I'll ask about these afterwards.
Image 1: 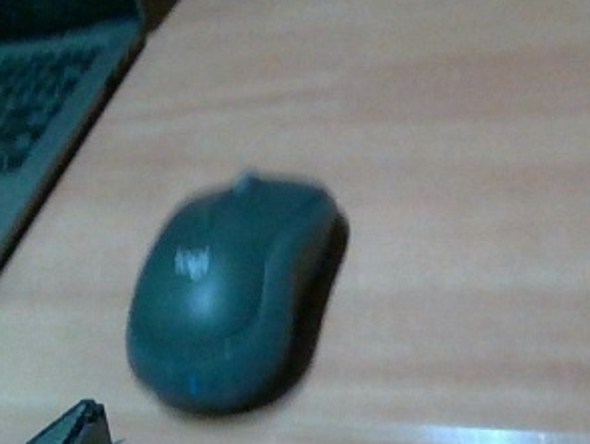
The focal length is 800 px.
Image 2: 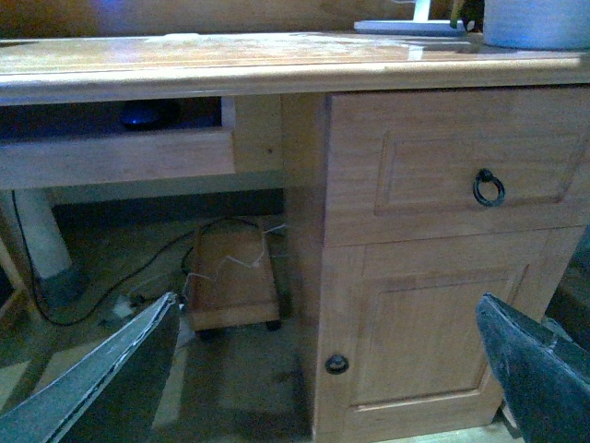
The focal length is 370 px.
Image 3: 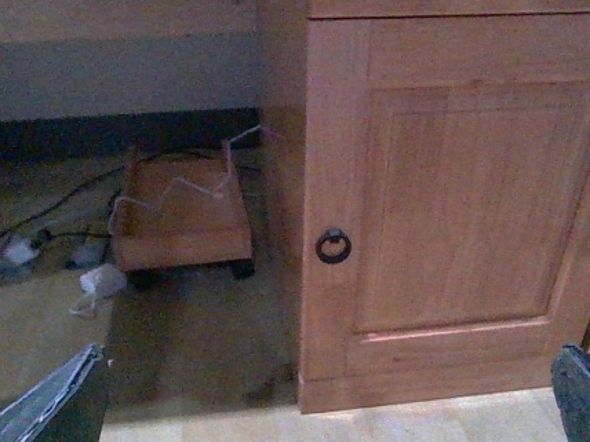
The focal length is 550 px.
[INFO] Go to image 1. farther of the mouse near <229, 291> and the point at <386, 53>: The point at <386, 53>
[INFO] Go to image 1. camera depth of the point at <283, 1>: 17.5 inches
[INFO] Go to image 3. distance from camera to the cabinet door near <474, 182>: 24.6 inches
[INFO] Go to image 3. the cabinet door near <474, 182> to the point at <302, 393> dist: 13.8 inches
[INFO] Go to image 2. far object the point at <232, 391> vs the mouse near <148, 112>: The point at <232, 391>
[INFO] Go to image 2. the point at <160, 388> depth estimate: 3.5 inches
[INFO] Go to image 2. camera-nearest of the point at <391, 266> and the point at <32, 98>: The point at <32, 98>
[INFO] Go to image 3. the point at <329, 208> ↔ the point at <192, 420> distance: 15.2 inches
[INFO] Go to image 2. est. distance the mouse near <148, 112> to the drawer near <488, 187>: 16.5 inches
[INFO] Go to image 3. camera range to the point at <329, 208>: 24.0 inches
